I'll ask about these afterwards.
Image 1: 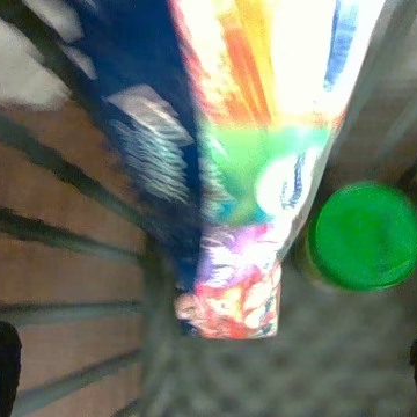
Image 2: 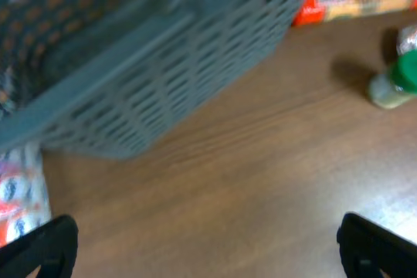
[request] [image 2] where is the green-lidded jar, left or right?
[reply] right
